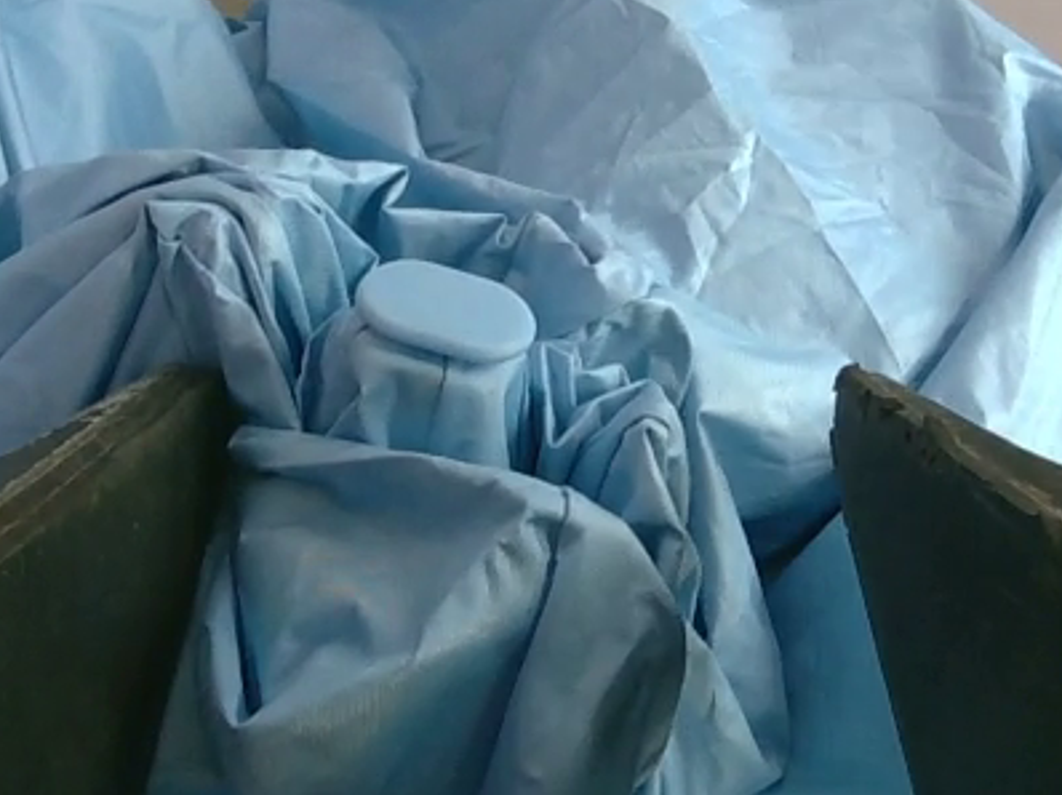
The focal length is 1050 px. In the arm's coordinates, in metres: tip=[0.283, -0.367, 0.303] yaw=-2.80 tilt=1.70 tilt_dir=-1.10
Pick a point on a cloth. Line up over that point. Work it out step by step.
Cloth: at (468, 676)
Where the gripper would land: (526, 390)
Gap right in the image ≈ -0.003 m
Gap up in the image ≈ -0.042 m
Image right, in the arm's axes = (cos(yaw), sin(yaw)) = (cos(-2.80), sin(-2.80)) = (-0.942, -0.335)
Image up, in the arm's axes = (-sin(yaw), cos(yaw)) = (0.335, -0.942)
Move = gap right × image right + gap up × image up = -0.003 × (-0.942, -0.335) + (-0.042) × (0.335, -0.942) = (-0.011, 0.041) m
Goal = tip + move = (0.283, -0.367) + (-0.011, 0.041) = (0.272, -0.326) m
Distance to move = √((-0.011)² + 0.041²) = 0.042 m
Lined up already (within 0.02 m)? 0.042 ≥ 0.02, so no
